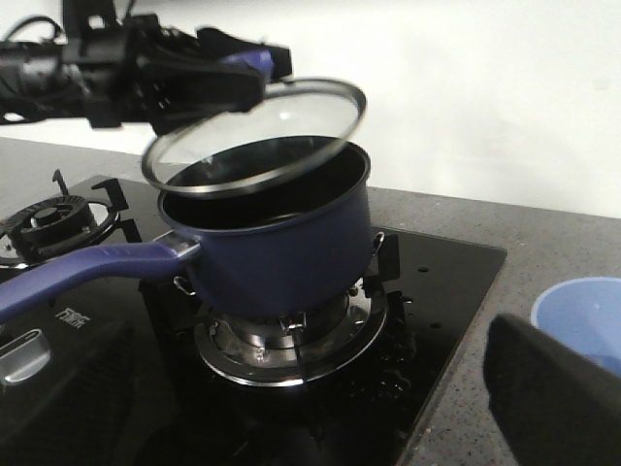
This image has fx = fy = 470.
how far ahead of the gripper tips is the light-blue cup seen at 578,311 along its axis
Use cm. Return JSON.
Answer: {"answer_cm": 14.5}
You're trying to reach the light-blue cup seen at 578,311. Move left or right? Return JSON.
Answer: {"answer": "right"}
